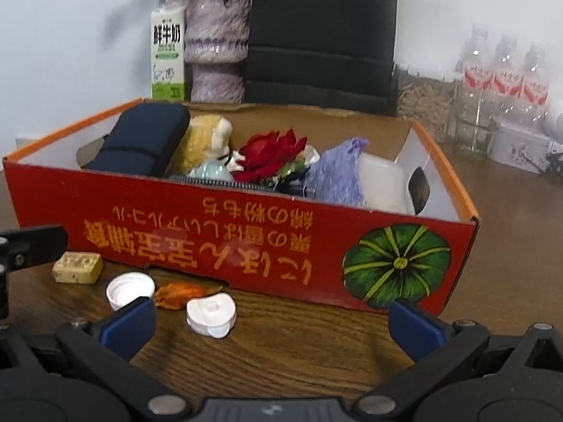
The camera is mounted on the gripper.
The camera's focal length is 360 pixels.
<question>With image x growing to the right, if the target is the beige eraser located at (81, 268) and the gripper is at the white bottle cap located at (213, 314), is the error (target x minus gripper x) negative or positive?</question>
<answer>negative</answer>
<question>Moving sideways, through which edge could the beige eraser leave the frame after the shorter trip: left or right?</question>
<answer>left</answer>
